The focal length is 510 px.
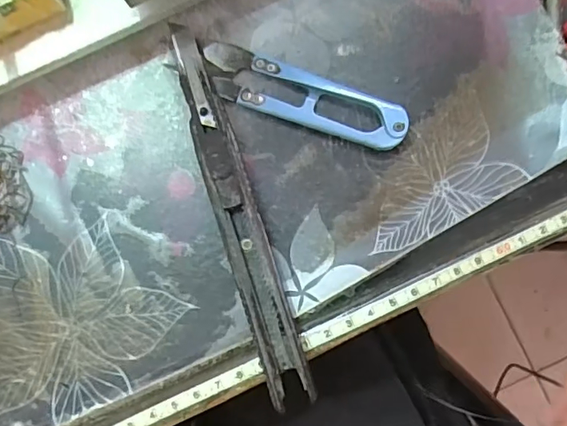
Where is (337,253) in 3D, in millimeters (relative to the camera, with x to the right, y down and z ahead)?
(23, 17, 212)

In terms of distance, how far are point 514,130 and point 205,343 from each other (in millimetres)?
156

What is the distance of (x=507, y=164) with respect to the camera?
21.0 cm

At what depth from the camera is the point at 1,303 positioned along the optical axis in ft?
0.711

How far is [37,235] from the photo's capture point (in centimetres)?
21.8

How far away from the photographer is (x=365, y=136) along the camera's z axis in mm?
206

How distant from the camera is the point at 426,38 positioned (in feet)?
0.703

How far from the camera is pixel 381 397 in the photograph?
1.082 feet

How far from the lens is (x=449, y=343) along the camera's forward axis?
33.61 inches

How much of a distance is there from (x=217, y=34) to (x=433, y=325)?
2.439 feet

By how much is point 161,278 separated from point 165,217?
0.026 metres

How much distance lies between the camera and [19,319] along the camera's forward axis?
0.708 ft

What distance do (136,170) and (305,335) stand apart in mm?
100

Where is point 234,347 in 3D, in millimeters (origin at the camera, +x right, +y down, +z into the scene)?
(-20, 56, 212)

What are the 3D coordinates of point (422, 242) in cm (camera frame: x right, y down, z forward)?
(5.8, 1.2, 21.0)

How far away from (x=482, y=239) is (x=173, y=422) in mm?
151

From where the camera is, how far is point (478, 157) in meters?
0.211

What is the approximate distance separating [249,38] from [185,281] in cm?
10.7
